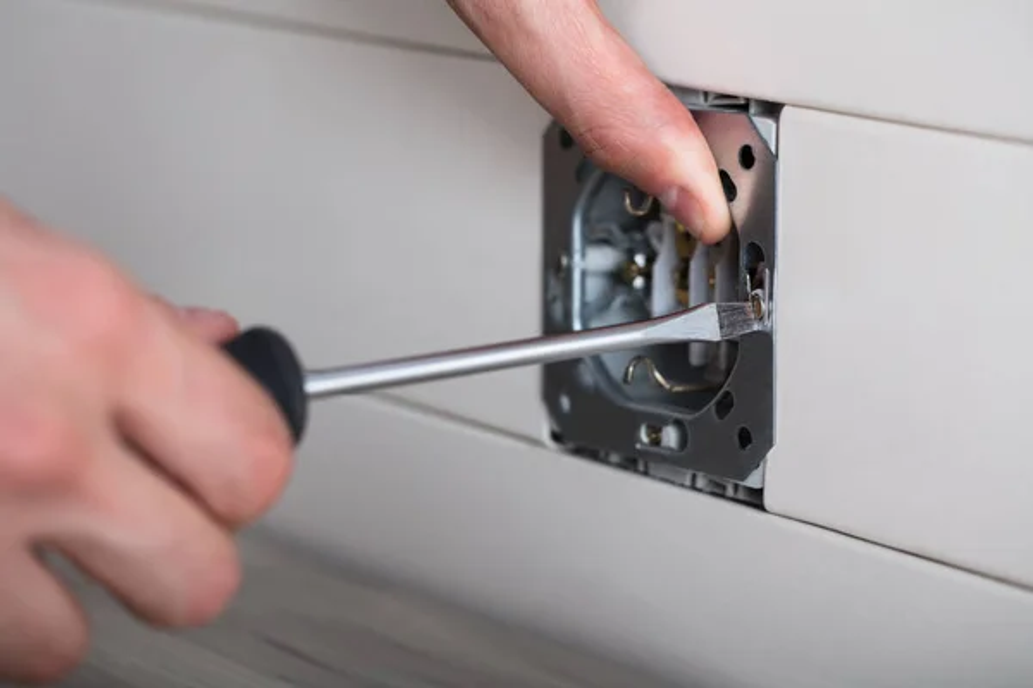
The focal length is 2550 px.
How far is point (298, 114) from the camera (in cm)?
59.7
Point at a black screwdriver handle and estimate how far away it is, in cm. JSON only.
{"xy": [274, 372], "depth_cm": 40.8}
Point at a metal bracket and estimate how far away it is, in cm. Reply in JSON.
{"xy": [594, 300], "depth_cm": 54.7}
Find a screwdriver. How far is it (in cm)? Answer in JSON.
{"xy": [477, 358], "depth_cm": 44.8}
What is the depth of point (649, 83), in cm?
48.5
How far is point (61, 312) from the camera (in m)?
0.38
